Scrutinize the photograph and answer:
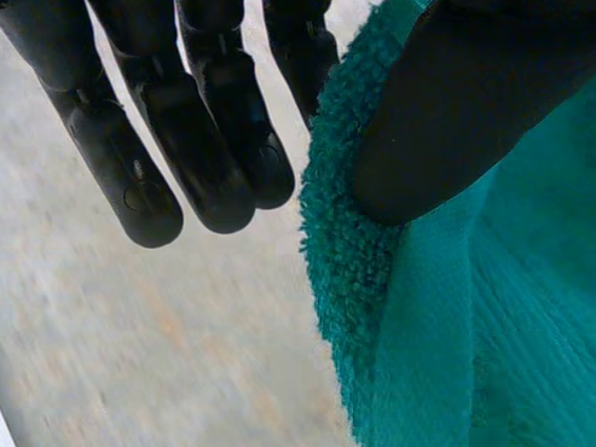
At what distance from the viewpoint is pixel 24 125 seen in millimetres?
697

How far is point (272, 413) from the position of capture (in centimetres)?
53.2

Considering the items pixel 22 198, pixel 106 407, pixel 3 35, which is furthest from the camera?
pixel 3 35

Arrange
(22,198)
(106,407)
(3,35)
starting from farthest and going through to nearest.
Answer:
1. (3,35)
2. (22,198)
3. (106,407)

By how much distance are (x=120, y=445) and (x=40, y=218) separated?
1.064ft

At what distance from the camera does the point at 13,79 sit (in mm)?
730

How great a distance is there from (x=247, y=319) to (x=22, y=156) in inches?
16.46

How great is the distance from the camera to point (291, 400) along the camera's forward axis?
0.536 meters

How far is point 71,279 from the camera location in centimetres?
60.4

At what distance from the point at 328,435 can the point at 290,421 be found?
0.145ft

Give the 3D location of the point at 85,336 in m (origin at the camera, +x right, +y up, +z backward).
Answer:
(-0.266, -0.141, -0.576)

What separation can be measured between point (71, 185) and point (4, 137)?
0.148 m

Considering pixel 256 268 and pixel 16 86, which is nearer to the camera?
pixel 256 268

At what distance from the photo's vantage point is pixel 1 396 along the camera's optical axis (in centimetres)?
55.2

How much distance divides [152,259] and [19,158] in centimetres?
26.9

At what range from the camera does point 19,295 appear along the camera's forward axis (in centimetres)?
60.0

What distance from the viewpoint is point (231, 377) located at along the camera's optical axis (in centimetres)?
54.9

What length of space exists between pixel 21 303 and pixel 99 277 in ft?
0.354

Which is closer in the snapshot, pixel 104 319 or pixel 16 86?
pixel 104 319

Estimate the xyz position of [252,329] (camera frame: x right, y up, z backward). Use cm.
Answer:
(-5.6, -12.8, -56.8)

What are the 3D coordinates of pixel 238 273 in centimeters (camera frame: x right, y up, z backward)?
(-7.5, -6.3, -59.5)

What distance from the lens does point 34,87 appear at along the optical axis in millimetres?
721
